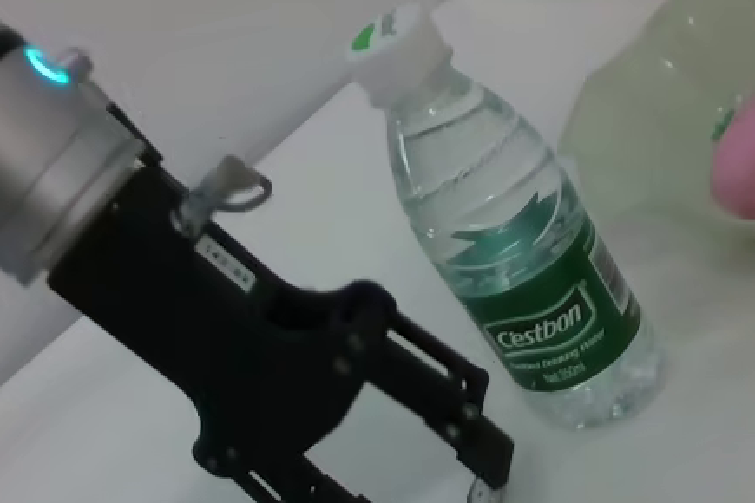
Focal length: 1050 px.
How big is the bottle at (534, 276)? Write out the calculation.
Actual size ~ 17.9 cm
Edges: (380, 19), (618, 416)
Apparent size = sqrt((618 - 380)**2 + (416 - 19)**2) = 463 px
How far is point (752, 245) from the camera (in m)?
0.461
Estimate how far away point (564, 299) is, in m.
0.388
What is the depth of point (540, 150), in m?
0.377
